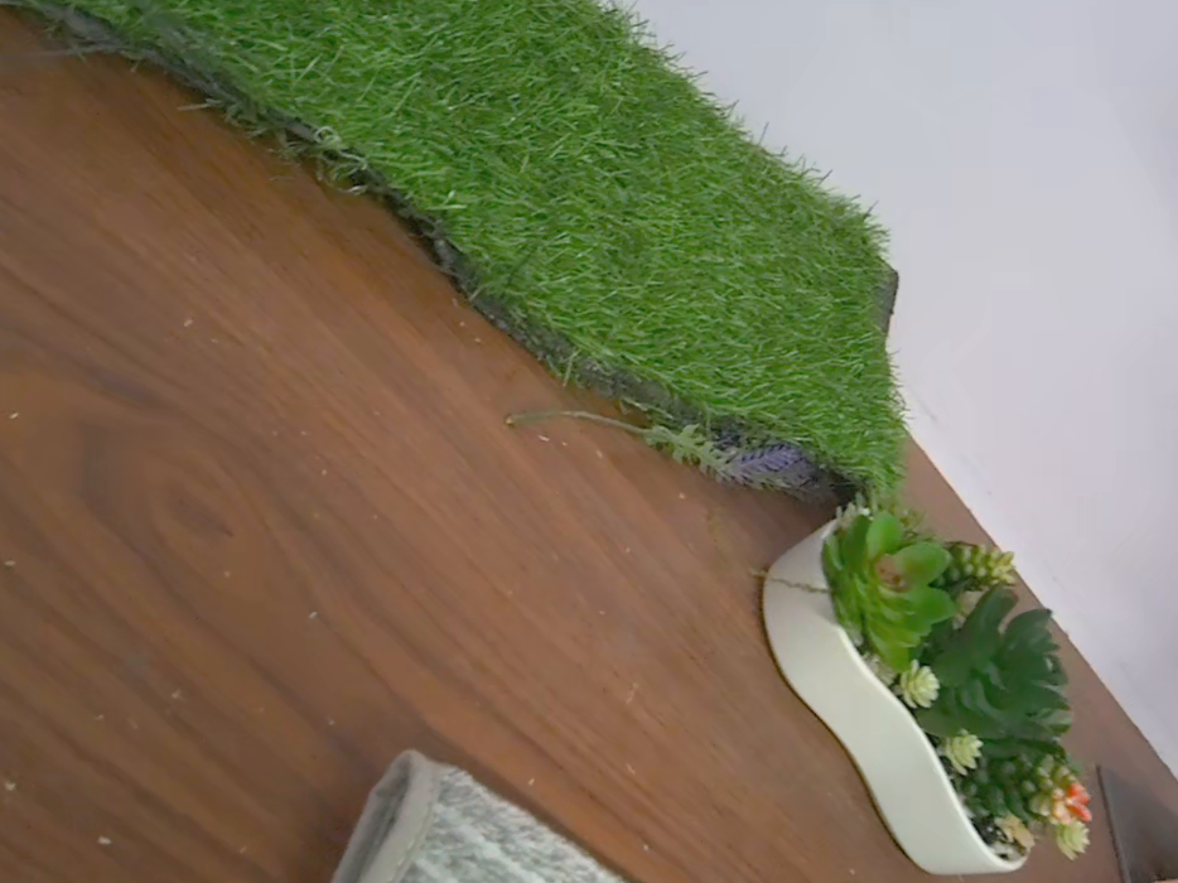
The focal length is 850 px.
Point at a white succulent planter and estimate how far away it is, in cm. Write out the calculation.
Position in the image: (869, 719)
Opposite edges: (783, 555), (965, 874)
Apparent span = sqrt((965 - 783)^2 + (874 - 555)^2) = 367 px
Physical span ≈ 15.0 cm
Distance from the camera = focal length * physical span / apparent span = 850 * 15.0 / 367 = 34.7 cm
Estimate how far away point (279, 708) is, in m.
0.233
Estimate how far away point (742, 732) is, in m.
0.353
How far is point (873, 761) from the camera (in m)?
0.369
